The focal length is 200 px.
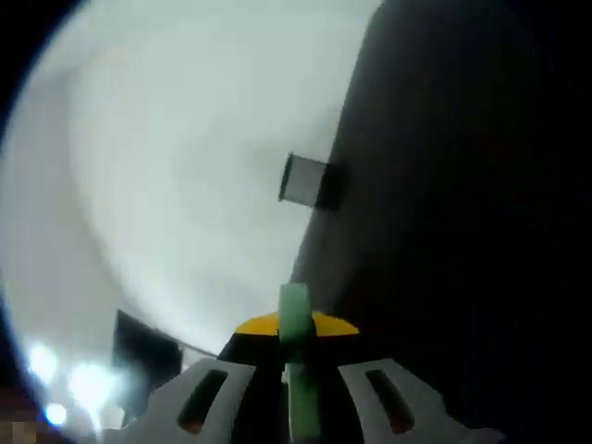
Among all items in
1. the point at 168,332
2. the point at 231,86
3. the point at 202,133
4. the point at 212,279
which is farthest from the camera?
the point at 168,332

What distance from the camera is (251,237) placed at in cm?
78.1

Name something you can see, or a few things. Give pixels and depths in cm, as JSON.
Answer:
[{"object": "green handle", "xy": [296, 361], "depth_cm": 7.8}]

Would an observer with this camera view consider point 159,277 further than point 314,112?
Yes

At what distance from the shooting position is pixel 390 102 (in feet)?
0.511

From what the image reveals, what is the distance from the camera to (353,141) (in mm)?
288

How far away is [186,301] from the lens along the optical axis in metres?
1.242

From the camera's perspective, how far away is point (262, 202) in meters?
0.678

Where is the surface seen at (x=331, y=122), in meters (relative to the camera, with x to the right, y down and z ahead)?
(0.101, -0.291, 0.501)

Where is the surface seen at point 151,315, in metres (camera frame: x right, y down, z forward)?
(-1.823, 1.156, 1.753)

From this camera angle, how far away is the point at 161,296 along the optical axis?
1.301 metres

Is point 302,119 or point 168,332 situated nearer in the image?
point 302,119

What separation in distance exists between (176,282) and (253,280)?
2.028ft

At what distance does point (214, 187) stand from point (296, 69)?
48.1 cm

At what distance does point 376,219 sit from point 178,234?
91.9cm

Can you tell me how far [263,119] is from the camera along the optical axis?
510mm

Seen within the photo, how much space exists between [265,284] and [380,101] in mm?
943

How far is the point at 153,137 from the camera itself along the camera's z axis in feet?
1.777
